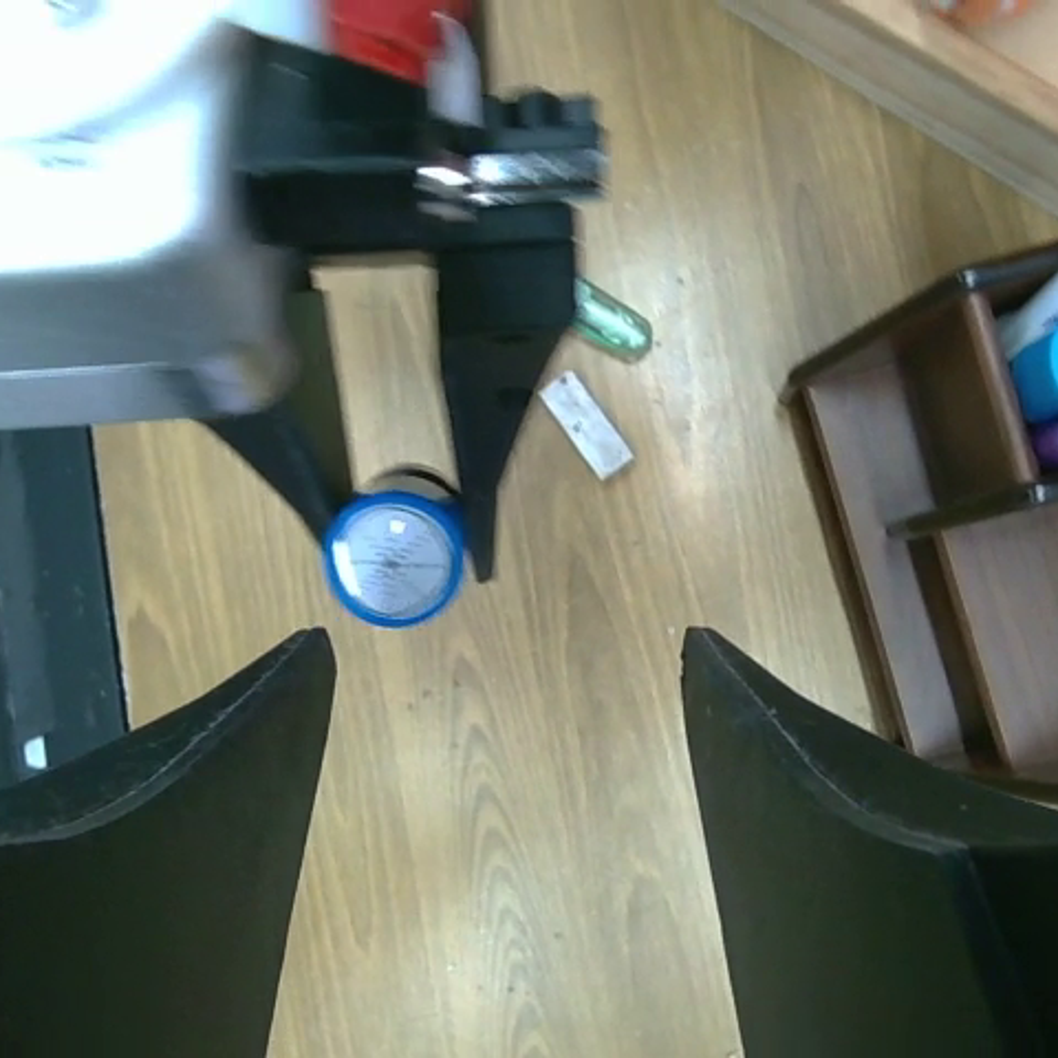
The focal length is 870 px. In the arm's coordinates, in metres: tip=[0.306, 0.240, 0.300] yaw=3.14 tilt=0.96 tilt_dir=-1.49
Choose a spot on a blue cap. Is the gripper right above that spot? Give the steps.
Blue cap: pixel (1054, 369)
Going straight down, the gripper lands at: (596, 622)
Offset right in the image ≈ 0.154 m
Offset up in the image ≈ 0.078 m
Image right, in the arm's axes = (cos(yaw), sin(yaw)) = (cos(3.14), sin(3.14)) = (-1.000, 0.002)
Image up, in the arm's axes = (-sin(yaw), cos(yaw)) = (-0.002, -1.000)
Move = offset right × image right + offset up × image up = 0.154 × (-1.000, 0.002) + 0.078 × (-0.002, -1.000) = (-0.154, -0.078) m
New position = tip + move = (0.306, 0.240) + (-0.154, -0.078) = (0.152, 0.162) m
Distance to move = √((-0.154)² + (-0.078)²) = 0.173 m
Lined up (within 0.02 m)? 0.173 ≥ 0.02, so no
